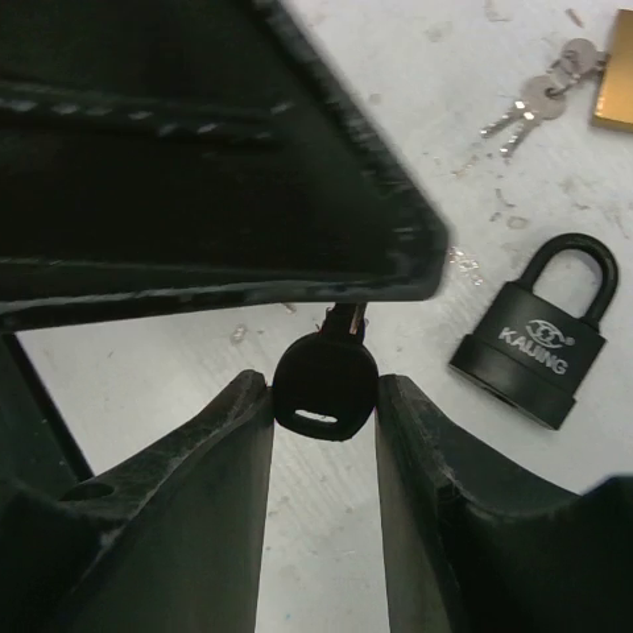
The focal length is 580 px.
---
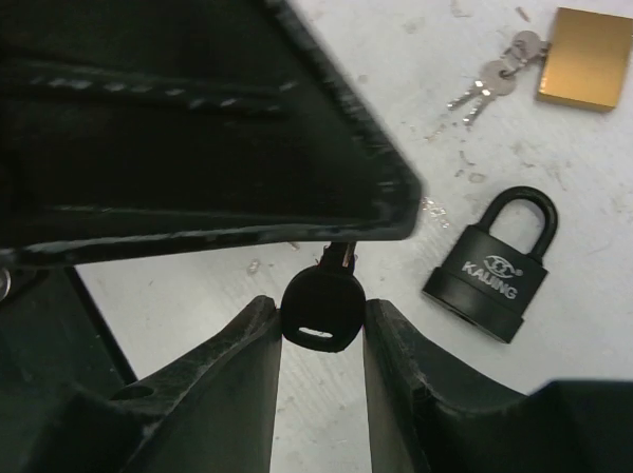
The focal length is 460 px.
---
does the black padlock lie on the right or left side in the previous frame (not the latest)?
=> Right.
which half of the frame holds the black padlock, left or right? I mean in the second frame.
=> Right.
